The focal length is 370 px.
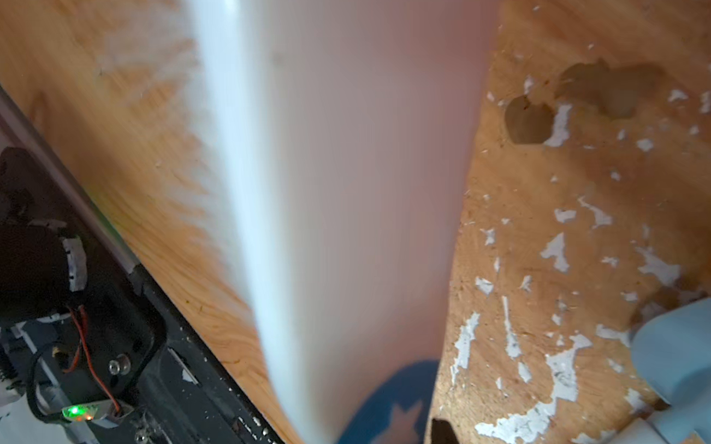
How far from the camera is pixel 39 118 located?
322mm

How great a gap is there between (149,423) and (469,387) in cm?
22.9

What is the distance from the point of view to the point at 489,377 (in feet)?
0.59

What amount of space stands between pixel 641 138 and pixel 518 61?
66 mm

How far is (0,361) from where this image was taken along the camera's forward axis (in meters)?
0.33

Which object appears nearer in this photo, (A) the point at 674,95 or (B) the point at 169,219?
(A) the point at 674,95

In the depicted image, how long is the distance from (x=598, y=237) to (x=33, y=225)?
1.182 feet

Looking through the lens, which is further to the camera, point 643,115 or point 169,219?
point 169,219

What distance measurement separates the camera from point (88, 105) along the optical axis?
300 mm

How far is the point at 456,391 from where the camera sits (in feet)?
0.61

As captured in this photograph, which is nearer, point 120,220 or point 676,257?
point 676,257

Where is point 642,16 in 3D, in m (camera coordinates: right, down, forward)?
(0.129, -0.086, 0.153)

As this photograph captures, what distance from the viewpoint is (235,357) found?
0.24 metres

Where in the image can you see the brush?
(339,141)

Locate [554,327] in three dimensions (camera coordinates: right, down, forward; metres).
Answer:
(0.098, 0.048, 0.167)

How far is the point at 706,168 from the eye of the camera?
0.467 feet

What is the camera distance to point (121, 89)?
0.29 meters

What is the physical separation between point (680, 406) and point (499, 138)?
0.448ft
